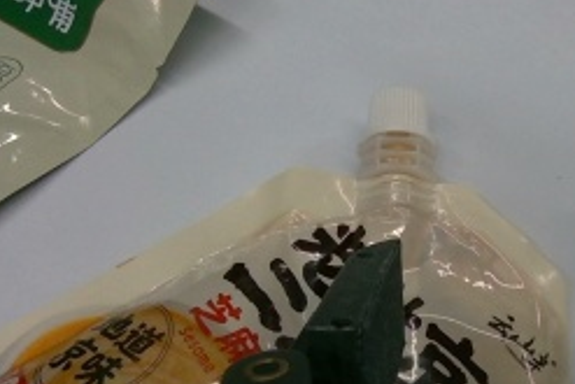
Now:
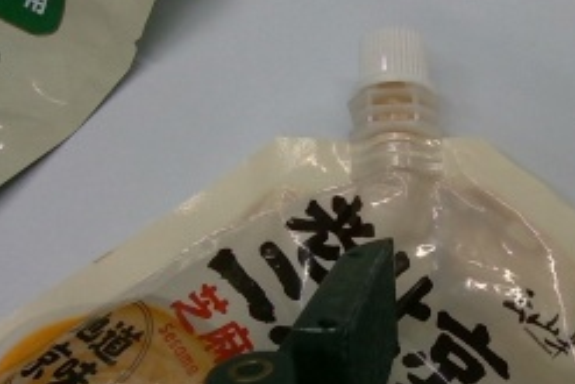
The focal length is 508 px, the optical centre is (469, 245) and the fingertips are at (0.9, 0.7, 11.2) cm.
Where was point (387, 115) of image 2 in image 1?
[393, 159]
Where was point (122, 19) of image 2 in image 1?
[146, 46]
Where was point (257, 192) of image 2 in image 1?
[269, 214]
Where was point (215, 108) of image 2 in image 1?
[230, 135]
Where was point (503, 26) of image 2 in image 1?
[493, 91]
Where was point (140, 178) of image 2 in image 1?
[157, 193]
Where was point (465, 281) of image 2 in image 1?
[453, 302]
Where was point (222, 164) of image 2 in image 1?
[236, 186]
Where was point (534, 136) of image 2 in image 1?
[514, 186]
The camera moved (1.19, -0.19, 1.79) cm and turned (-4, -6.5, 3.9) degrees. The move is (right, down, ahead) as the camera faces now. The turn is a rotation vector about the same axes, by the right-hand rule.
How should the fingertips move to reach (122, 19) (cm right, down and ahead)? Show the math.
Match in image 1: (146, 46)
Lens distortion: small
Corrected for the turn = (146, 46) rotated by (4, 6.5, -3.9) degrees = (201, 38)
Disparity in x = 201 - 122 = 79 px
Pixels from centre = 201 - 469 = -268 px
Depth = (focal length * move right - pixels from centre * move ahead) / disparity = (508 * 1.19 - (-268) * 1.79) / 79 = (604.52 - (-479.72)) / 79 = 1084.24 / 79 = 13.7 cm
Right of the camera ≈ -9.5 cm
Down from the camera ≈ -6.2 cm
From the fingertips = (right, down, depth) - fingertips = (-9.5, -6.2, 13.7) - (0.9, 0.7, 11.2) = (-10.4, -6.9, 2.5) cm
Would closing now pinch that exact spot? no
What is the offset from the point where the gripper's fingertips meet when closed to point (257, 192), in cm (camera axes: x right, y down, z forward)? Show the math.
Match in image 1: (269, 214)
Lens distortion: small
Corrected for the turn = (269, 214) rotated by (4, 6.5, -3.9) degrees = (329, 191)
Disparity in x = 329 - 257 = 72 px
Pixels from centre = 329 - 469 = -140 px
Depth = (focal length * move right - pixels from centre * move ahead) / disparity = (508 * 1.19 - (-140) * 1.79) / 72 = (604.52 - (-250.6)) / 72 = 855.12 / 72 = 11.9 cm
Right of the camera = (x - centre x) * depth / focal length = (257 - 469) * 11.9 / 508 = -5.0 cm
Down from the camera = (y - centre y) * depth / focal length = (192 - 245) * 11.9 / 508 = -1.2 cm
From the fingertips = (right, down, depth) - fingertips = (-5.0, -1.2, 11.9) - (0.9, 0.7, 11.2) = (-5.9, -1.9, 0.7) cm
Would closing now pinch that exact spot? no
